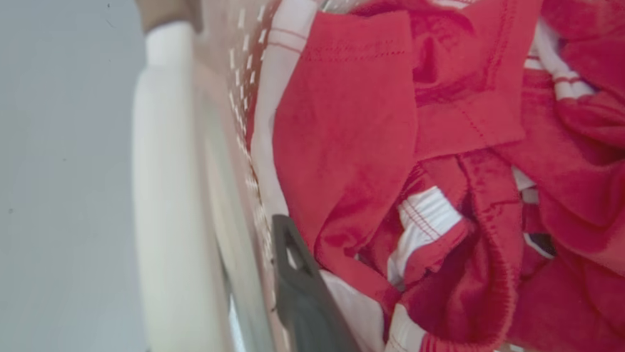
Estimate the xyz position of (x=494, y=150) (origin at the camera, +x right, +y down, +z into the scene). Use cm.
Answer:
(7.9, -1.1, 16.8)

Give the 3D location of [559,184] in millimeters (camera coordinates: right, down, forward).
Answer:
(105, 4, 165)

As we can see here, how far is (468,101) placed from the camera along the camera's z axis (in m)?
0.163

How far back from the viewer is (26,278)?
0.476 ft

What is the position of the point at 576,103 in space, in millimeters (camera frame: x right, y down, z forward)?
(110, -30, 164)

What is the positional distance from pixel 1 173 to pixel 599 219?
0.883 feet

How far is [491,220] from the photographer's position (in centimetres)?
16.3

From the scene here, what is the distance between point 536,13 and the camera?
0.542ft

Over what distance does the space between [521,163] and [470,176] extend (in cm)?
2.5

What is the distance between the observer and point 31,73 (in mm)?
158

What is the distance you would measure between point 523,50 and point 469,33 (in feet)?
0.088

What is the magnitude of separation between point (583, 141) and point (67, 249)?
0.240 metres

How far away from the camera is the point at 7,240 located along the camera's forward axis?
0.144 metres

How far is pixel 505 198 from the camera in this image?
168 mm

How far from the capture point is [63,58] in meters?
0.161

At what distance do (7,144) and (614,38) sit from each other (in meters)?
0.275

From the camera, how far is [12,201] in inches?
5.75

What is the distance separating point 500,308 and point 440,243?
0.034 metres
